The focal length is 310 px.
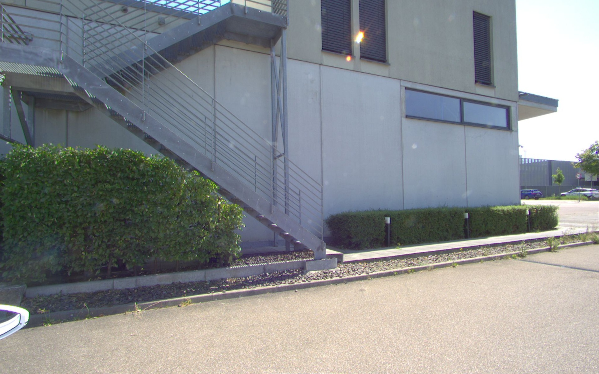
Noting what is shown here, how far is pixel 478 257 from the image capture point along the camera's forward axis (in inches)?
283

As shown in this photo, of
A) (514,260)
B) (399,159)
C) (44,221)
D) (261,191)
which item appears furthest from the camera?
(399,159)

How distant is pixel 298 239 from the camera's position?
5636 millimetres

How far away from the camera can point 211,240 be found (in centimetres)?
526

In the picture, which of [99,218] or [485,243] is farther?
[485,243]

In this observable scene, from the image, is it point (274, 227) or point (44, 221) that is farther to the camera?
point (274, 227)

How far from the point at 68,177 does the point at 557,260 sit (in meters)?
9.75

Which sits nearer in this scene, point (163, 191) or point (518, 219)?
point (163, 191)

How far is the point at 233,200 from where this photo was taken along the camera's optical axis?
6.00 metres

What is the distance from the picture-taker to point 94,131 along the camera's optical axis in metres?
6.33

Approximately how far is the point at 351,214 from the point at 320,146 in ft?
6.87

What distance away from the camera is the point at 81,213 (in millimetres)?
4243

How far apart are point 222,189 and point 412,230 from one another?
17.4 ft

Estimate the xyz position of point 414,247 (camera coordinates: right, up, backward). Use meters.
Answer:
(2.93, -1.36, -7.84)

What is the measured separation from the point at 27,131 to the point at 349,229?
666cm

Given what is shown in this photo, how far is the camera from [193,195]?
4847 millimetres

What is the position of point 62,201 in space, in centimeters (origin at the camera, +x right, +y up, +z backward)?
(-328, -11, -423)

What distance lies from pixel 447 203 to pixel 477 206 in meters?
1.61

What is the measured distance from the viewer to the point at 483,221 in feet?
30.3

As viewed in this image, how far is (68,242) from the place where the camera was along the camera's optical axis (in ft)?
13.9

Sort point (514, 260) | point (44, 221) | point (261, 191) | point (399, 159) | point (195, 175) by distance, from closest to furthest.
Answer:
point (44, 221), point (195, 175), point (261, 191), point (514, 260), point (399, 159)

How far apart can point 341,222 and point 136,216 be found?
15.3ft

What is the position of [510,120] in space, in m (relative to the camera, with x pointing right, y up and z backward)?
(8.26, 2.73, -11.98)
